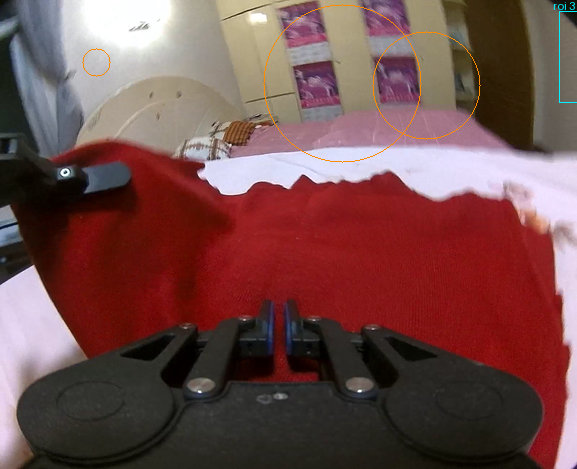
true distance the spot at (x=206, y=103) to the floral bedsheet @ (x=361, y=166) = 2.09 m.
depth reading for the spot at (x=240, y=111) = 2.51 m.
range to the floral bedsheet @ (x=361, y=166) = 0.34 m.
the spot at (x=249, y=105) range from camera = 2.55 m.
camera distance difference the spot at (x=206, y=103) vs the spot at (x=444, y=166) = 1.66 m.
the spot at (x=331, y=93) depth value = 2.24 m.
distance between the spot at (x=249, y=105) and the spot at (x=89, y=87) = 1.77 m.
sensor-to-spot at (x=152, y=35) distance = 1.35 m.
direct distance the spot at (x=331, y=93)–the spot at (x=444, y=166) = 2.37 m.
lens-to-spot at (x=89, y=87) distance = 1.06 m.
